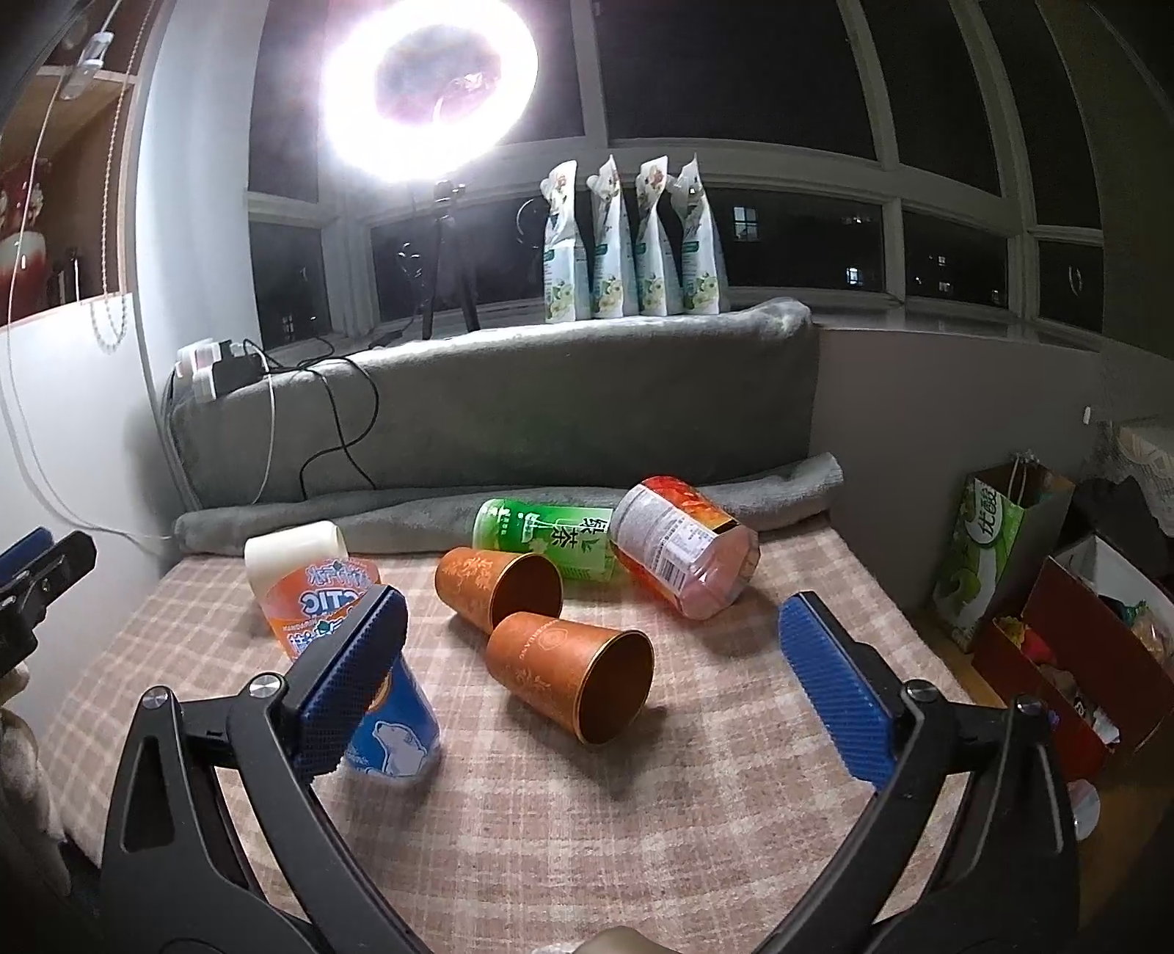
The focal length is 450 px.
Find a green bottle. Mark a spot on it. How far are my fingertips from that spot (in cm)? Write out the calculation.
Where the fingertips would meet: at (593, 588), depth ≈ 12.9 cm
Green bottle: at (569, 534), depth ≈ 36.4 cm
Forward = object depth − fingertip depth = 36.4 − 12.9 = 23.5 cm
Right of the fingertips ≈ -1.8 cm
Down from the fingertips ≈ 2.1 cm
Distance = √(forward² + right² + down²) = √(23.5² + (-1.8)² + 2.1²) = 23.7 cm
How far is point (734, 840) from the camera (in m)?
0.16
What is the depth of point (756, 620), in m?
0.31
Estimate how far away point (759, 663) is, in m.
0.27
